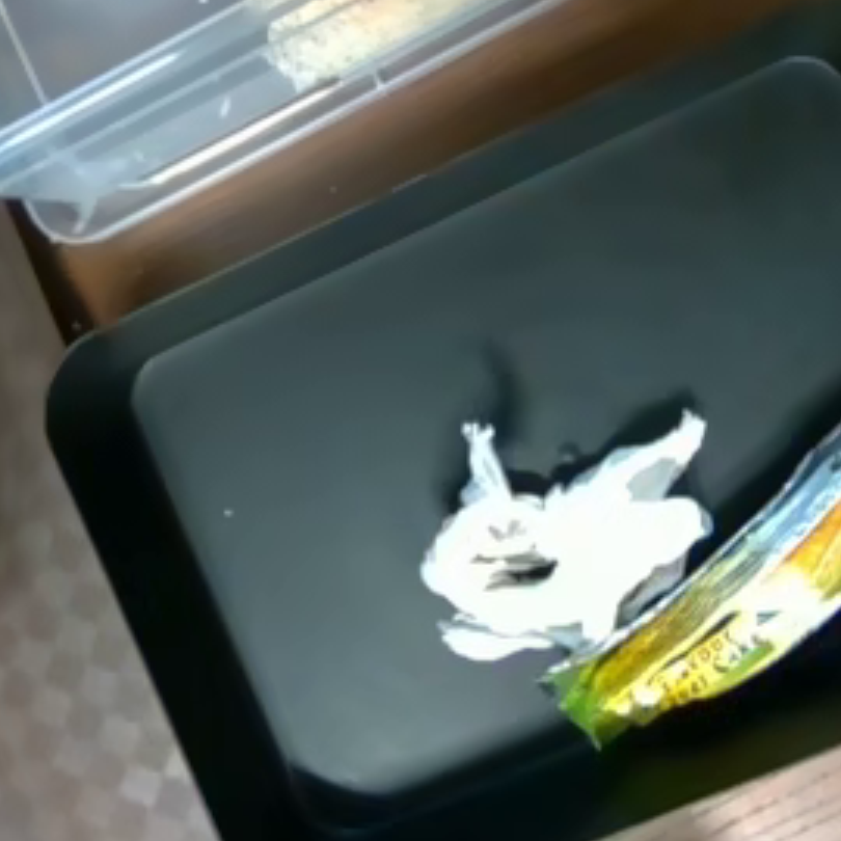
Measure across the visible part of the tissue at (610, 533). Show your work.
Actual size ≈ 8.2 cm
Opposite edges: (432, 546), (711, 526)
Size in pixels = √((711 − 432)² + (546 − 526)²) = 280 px
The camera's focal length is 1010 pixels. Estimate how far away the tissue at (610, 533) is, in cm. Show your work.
Depth = focal length × actual size ÷ size in pixels = 1010 × 8.2 ÷ 280 = 29.6 cm
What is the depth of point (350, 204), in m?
0.326
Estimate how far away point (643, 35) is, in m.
0.314
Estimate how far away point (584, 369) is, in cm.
31.3
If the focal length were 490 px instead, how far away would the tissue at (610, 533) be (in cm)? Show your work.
Depth = focal length × actual size ÷ size in pixels = 490 × 8.2 ÷ 280 = 14.3 cm
